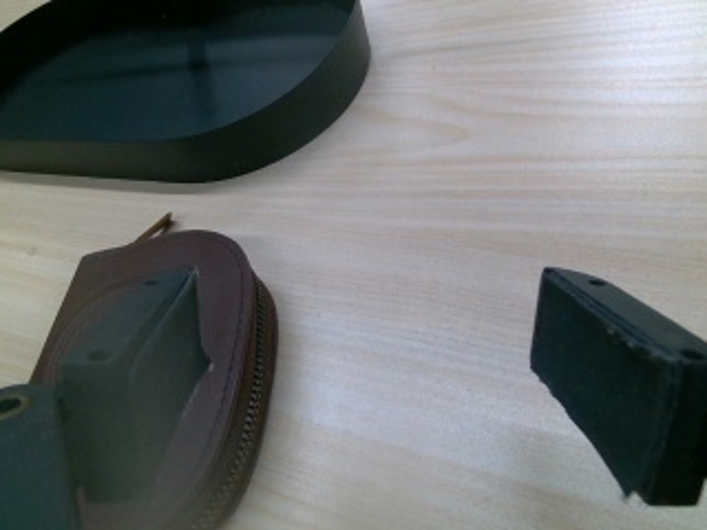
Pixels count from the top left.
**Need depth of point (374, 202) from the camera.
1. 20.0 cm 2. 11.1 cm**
1

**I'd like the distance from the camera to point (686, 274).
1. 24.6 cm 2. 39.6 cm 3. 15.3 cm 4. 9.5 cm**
3

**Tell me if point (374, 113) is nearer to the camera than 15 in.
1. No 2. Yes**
2

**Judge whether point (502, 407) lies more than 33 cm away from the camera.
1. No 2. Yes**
1

